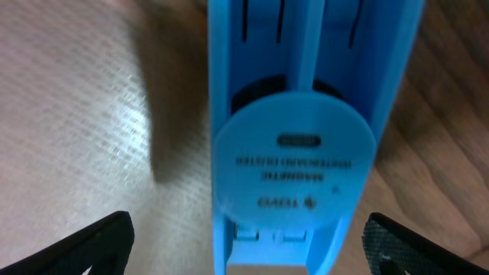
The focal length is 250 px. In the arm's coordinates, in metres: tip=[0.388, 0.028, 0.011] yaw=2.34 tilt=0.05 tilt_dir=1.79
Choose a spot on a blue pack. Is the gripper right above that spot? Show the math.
Blue pack: pixel (308, 56)
Going straight down, the gripper lands at: (242, 188)
Gap right in the picture ≈ 0.017 m
Gap up in the picture ≈ 0.063 m
Picture right, in the arm's axes = (cos(yaw), sin(yaw)) = (cos(2.34), sin(2.34)) = (-0.696, 0.718)
Picture up, in the arm's axes = (-sin(yaw), cos(yaw)) = (-0.718, -0.696)
Move = gap right × picture right + gap up × picture up = 0.017 × (-0.696, 0.718) + 0.063 × (-0.718, -0.696) = (-0.057, -0.032) m
Goal = tip + move = (0.388, 0.028) + (-0.057, -0.032) = (0.331, -0.004) m
Distance to move = √((-0.057)² + (-0.032)²) = 0.065 m
Lined up (within 0.02 m)? 0.065 ≥ 0.02, so no
